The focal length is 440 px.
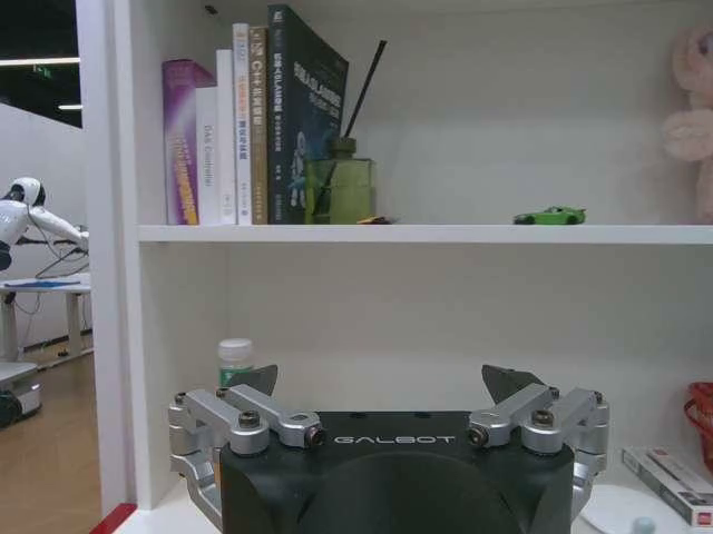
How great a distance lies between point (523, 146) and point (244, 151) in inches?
16.23

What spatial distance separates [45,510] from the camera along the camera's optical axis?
1725mm

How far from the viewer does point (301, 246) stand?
723mm

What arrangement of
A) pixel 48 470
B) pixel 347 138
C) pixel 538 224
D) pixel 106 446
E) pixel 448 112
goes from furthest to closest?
pixel 48 470 → pixel 106 446 → pixel 448 112 → pixel 347 138 → pixel 538 224

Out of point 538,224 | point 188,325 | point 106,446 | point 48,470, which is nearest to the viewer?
point 538,224

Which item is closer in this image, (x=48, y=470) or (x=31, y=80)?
(x=48, y=470)

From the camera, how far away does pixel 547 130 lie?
65.7 cm

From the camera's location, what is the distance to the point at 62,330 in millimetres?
4200

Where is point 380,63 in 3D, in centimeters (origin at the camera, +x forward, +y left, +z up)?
(67.7, -3.4, 32.5)

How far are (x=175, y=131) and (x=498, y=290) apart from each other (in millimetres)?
513

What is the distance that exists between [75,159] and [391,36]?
4665 millimetres

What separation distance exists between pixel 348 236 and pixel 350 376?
340mm

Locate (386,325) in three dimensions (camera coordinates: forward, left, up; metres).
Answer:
(0.716, -0.045, -0.085)

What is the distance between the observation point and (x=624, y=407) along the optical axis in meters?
0.68

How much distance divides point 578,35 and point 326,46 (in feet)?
1.21

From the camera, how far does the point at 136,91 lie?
19.39 inches

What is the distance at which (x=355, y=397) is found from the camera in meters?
0.73

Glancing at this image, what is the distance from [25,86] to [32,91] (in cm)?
6.9

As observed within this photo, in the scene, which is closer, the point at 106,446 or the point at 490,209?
the point at 490,209

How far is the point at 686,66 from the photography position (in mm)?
582

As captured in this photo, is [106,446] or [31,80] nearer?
[106,446]

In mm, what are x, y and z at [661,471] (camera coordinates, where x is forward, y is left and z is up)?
(579, -402, -264)

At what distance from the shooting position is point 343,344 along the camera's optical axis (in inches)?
28.66
